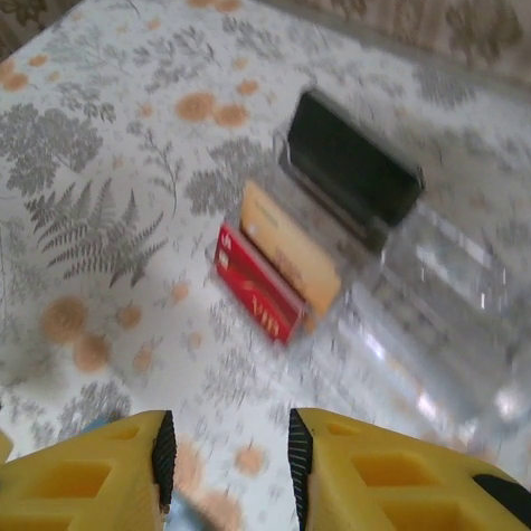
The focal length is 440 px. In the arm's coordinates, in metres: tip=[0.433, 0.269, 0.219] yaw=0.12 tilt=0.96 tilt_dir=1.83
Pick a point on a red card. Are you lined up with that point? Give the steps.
Red card: pixel (269, 299)
Where the gripper would land if lowered vertically: (294, 477)
Gap right in the image: about -0.005 m
Gap up in the image: about 0.102 m
Image right, in the arm's axes = (cos(yaw), sin(yaw)) = (cos(0.12), sin(0.12)) = (0.993, 0.120)
Image up, in the arm's axes = (-sin(yaw), cos(yaw)) = (-0.120, 0.993)
Move = gap right * image right + gap up * image up = -0.005 * (0.993, 0.120) + 0.102 * (-0.120, 0.993) = (-0.017, 0.101) m
Target = tip + move = (0.433, 0.269) + (-0.017, 0.101) = (0.416, 0.370) m
Distance to move = sqrt((-0.017)^2 + 0.101^2) = 0.102 m
Lined up (within 0.02 m)? 0.102 >= 0.02, so no
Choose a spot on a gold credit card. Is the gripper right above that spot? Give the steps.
Gold credit card: pixel (302, 262)
Where the gripper would land if lowered vertically: (294, 477)
Gap right in the image: about 0.018 m
Gap up in the image: about 0.112 m
Image right, in the arm's axes = (cos(yaw), sin(yaw)) = (cos(0.12), sin(0.12)) = (0.993, 0.120)
Image up, in the arm's axes = (-sin(yaw), cos(yaw)) = (-0.120, 0.993)
Move = gap right * image right + gap up * image up = 0.018 * (0.993, 0.120) + 0.112 * (-0.120, 0.993) = (0.004, 0.113) m
Target = tip + move = (0.433, 0.269) + (0.004, 0.113) = (0.437, 0.382) m
Distance to move = sqrt(0.004^2 + 0.113^2) = 0.113 m
Lined up (within 0.02 m)? 0.113 >= 0.02, so no
